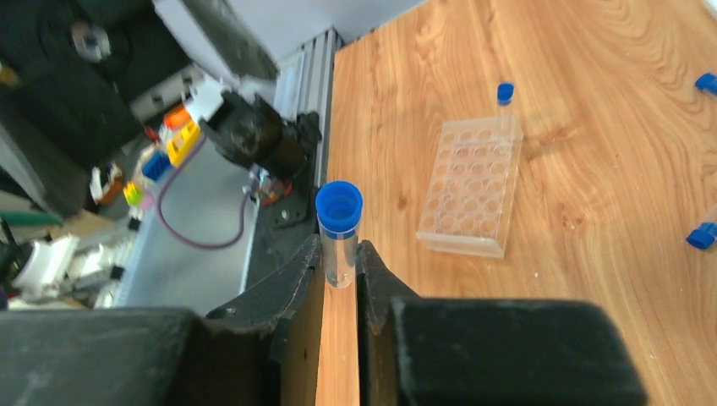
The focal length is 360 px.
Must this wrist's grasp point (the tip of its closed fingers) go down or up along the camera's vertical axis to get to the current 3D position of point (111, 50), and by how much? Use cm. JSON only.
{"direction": "up", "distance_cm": 9.7}

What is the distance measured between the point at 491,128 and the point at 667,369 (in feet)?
0.744

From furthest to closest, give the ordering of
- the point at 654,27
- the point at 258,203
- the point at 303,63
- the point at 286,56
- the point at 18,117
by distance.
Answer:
the point at 286,56, the point at 303,63, the point at 258,203, the point at 654,27, the point at 18,117

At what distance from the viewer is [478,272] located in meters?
0.334

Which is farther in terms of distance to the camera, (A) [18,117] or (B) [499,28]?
(B) [499,28]

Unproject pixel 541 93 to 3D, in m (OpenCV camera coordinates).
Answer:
(0.196, -0.113, 0.377)

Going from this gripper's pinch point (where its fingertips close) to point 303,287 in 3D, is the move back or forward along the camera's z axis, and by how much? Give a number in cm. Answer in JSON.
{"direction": "back", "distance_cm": 5.8}

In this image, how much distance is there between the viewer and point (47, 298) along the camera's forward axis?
0.871 meters

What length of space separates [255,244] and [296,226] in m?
0.078

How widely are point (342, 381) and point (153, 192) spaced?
68.7cm

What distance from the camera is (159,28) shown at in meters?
0.197

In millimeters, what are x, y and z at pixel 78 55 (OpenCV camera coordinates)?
(-136, -71, 176)

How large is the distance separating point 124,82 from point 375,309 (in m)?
0.199

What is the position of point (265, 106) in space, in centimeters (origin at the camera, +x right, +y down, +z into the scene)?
(-11.2, -11.8, 45.6)

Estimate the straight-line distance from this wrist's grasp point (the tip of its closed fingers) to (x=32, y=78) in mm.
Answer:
165

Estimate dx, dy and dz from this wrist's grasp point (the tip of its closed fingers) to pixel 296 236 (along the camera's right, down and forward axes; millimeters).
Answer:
(-73, 30, 341)

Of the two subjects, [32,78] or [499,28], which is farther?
[499,28]

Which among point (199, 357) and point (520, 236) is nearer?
point (199, 357)

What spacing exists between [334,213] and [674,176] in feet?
1.024

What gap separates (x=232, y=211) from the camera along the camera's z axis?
24.11 inches

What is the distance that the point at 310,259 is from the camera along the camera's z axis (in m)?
0.115

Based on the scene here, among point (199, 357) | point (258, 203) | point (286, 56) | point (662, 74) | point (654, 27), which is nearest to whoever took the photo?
point (199, 357)

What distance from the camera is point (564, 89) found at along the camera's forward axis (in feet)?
1.197

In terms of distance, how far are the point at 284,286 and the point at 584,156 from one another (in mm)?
331

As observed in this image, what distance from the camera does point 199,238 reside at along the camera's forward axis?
0.634m

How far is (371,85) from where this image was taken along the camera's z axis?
550 mm

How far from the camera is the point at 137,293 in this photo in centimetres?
67.7
